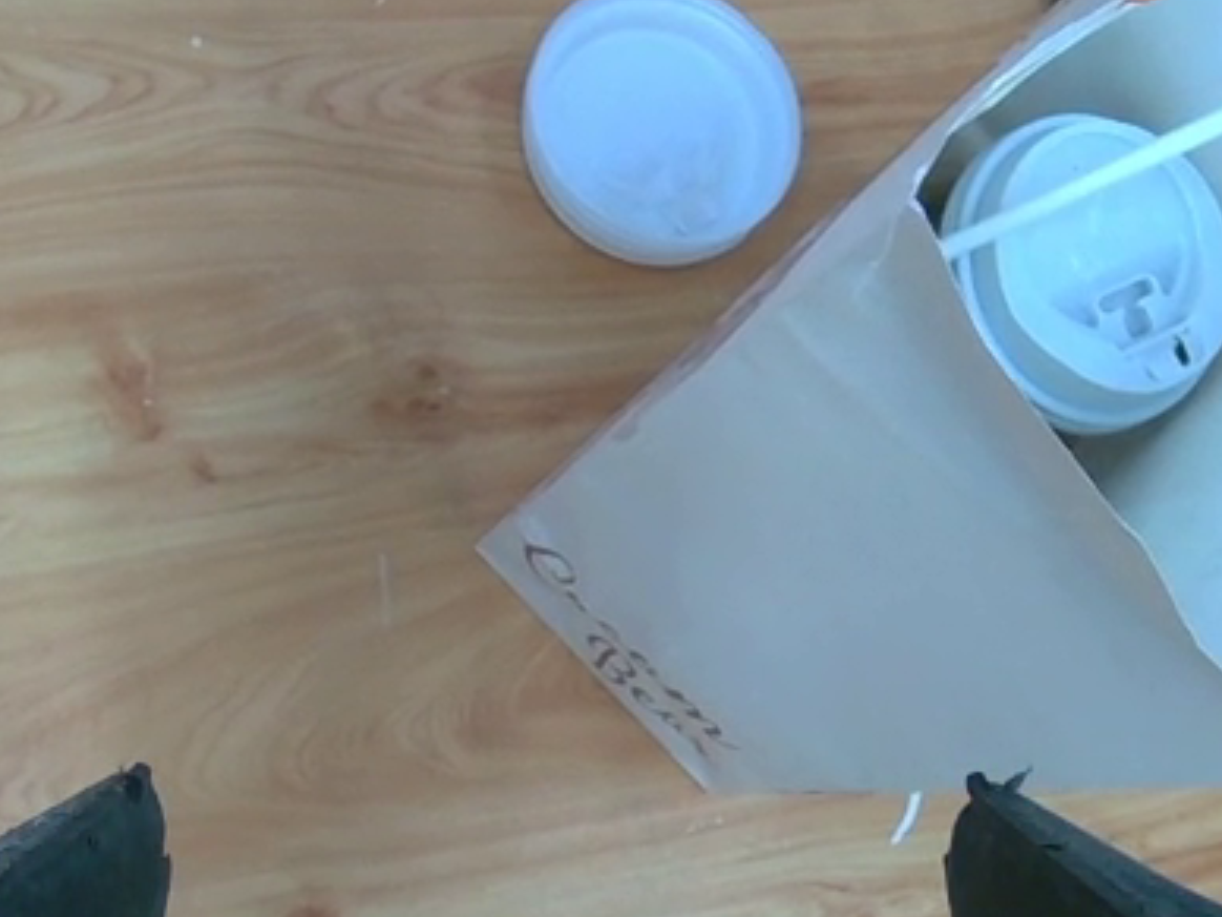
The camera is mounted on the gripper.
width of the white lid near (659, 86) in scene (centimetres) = 9.3
